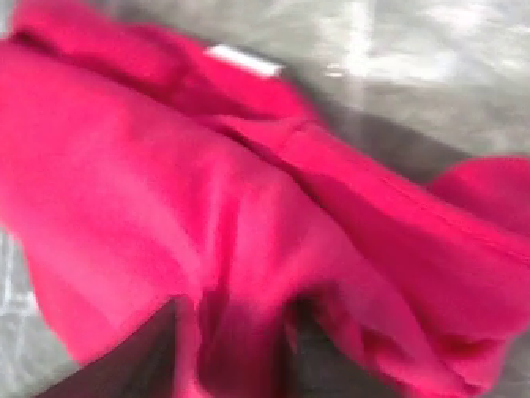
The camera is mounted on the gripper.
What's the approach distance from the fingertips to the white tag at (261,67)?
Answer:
7.7 centimeters
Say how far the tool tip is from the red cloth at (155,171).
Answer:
4.1 centimeters
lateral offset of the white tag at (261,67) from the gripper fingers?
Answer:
0.6 centimeters to the right
